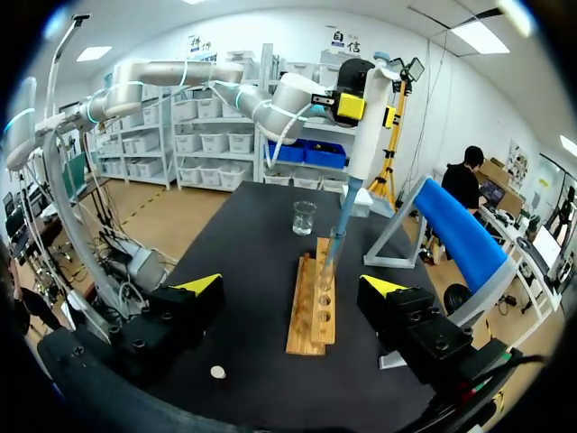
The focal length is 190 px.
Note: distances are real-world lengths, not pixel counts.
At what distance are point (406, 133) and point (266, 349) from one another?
269.0cm

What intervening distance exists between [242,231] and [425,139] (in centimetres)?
270.4

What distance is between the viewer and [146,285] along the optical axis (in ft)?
2.782

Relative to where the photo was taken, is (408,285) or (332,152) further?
(332,152)

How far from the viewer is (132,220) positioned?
162.4cm

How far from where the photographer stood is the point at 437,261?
1462 mm

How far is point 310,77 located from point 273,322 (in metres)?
2.004

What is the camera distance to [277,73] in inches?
70.50

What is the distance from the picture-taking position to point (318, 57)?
1748mm

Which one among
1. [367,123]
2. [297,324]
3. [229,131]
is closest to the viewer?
[367,123]

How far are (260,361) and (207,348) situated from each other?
96 millimetres

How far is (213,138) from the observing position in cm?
190.4

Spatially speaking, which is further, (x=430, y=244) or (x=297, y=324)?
(x=430, y=244)

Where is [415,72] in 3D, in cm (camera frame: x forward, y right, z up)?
(111.9, 113.0, 126.7)

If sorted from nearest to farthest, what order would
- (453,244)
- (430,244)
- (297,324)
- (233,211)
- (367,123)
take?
(367,123)
(453,244)
(297,324)
(233,211)
(430,244)

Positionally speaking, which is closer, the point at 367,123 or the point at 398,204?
the point at 367,123

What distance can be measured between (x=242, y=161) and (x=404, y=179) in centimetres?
225.5

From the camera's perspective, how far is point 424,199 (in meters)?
0.325

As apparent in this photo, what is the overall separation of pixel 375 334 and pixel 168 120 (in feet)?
9.606

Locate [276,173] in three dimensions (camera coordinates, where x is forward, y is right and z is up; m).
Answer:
(2.216, -0.188, 0.436)

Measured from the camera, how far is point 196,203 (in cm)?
205.4

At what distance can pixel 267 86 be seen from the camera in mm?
1581

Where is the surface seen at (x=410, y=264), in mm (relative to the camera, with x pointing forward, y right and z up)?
(453, 339, -155)
